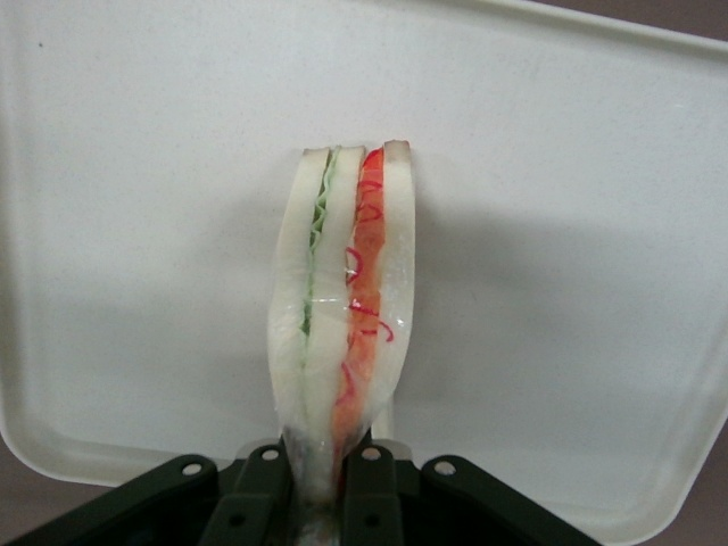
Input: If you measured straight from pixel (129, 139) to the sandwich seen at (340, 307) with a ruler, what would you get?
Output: approximately 13 cm
